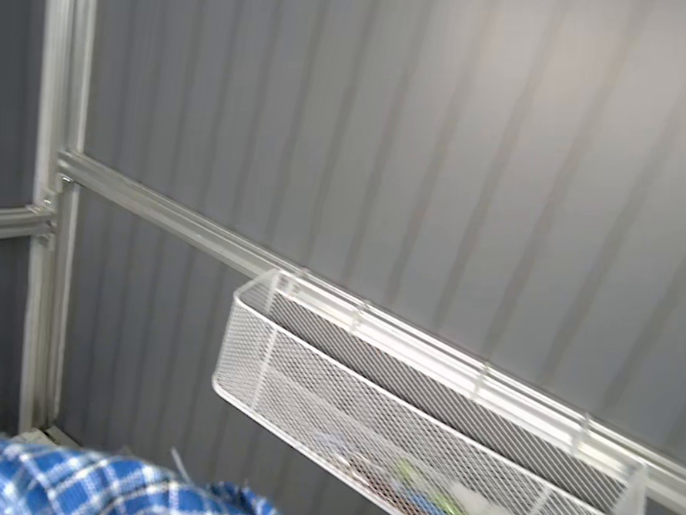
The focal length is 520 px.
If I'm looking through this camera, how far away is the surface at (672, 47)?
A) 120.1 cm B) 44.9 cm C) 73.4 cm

B)

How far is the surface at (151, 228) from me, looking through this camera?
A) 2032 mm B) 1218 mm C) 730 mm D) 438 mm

C)

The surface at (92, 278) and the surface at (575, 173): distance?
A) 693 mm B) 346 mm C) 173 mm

A)

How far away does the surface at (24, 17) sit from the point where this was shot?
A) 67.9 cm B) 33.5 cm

A)

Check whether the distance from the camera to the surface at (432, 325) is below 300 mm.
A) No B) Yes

A)

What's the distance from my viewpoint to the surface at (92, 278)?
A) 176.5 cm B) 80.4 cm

B)

